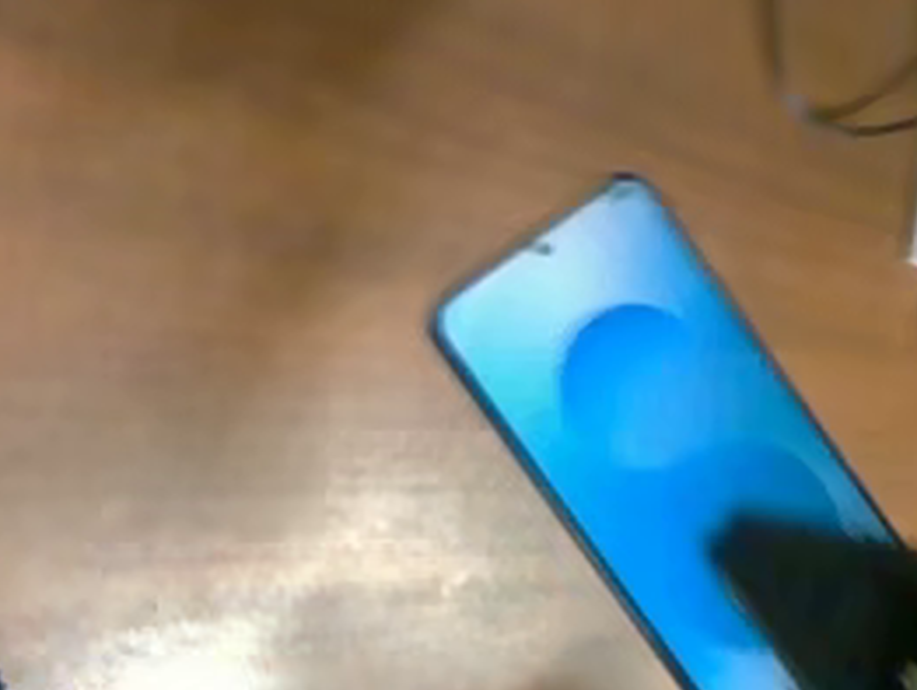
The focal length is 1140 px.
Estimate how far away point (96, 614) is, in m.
0.363
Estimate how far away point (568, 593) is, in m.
0.517
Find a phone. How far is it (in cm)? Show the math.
Location: (600, 345)
Edges: (593, 559), (805, 411)
Apparent size = sqrt((805 - 593)**2 + (559 - 411)**2) = 259 px
Real size ~ 7.3 cm
Depth = focal length * real size / apparent size = 1140 * 7.3 / 259 = 32.1 cm
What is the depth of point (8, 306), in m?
0.324
